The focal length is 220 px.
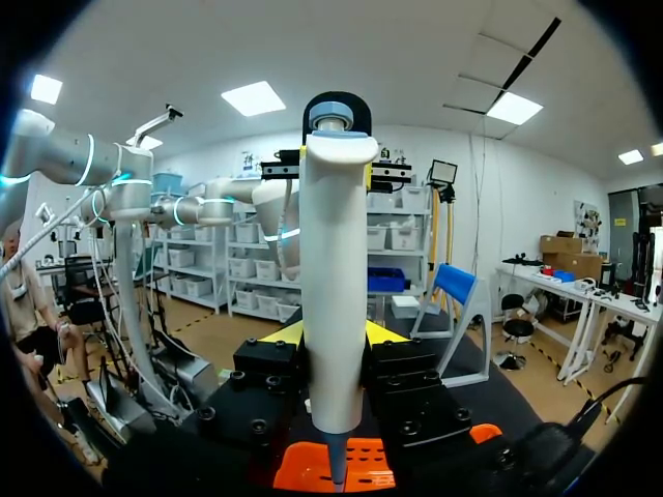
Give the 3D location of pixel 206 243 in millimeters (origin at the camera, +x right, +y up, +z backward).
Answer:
(-1681, -27, -2496)

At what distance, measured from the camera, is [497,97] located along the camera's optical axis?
4.788 ft

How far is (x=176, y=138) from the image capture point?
2.635m

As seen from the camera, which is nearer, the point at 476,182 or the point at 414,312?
the point at 414,312

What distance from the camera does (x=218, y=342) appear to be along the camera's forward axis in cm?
180.7

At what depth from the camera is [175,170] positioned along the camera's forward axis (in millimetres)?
3274

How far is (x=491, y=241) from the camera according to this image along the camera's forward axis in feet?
8.036

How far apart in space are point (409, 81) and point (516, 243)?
259.5cm

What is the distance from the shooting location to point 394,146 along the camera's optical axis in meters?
2.638

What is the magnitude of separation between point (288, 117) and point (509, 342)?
3854 millimetres

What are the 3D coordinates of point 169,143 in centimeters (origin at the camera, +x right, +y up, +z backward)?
(-295.0, 174.4, -274.2)

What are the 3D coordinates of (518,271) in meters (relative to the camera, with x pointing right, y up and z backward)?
(1.980, -0.326, -1.741)

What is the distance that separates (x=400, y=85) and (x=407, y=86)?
78 mm

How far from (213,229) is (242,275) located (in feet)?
2.329

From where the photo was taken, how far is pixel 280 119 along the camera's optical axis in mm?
2585

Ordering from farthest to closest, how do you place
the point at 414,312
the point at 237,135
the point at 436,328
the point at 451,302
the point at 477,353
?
1. the point at 237,135
2. the point at 414,312
3. the point at 436,328
4. the point at 451,302
5. the point at 477,353

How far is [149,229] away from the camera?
291.7cm

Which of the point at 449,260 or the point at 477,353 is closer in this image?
the point at 477,353

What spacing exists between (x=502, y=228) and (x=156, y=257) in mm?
5482

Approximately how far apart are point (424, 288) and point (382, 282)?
509 millimetres

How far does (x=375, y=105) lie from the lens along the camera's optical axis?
218.7cm

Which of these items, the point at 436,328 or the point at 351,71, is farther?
the point at 351,71

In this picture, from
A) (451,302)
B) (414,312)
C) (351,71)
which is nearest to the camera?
(451,302)
